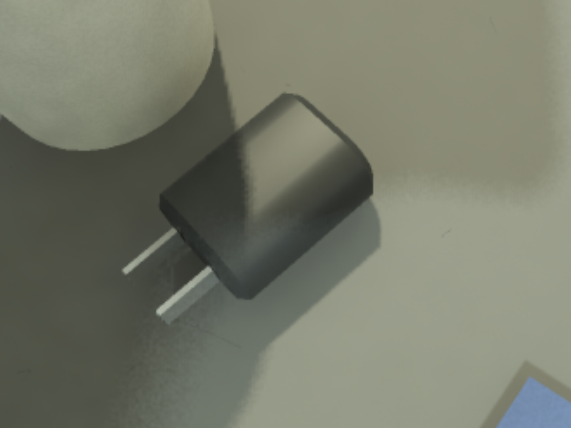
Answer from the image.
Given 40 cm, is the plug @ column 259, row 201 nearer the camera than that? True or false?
True

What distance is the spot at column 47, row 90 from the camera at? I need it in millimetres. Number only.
184

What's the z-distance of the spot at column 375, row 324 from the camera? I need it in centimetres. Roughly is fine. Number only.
18

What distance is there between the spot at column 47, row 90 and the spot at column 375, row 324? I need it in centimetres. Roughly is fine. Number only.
9

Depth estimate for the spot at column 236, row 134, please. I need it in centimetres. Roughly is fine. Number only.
19

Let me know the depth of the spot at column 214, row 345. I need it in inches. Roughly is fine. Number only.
7

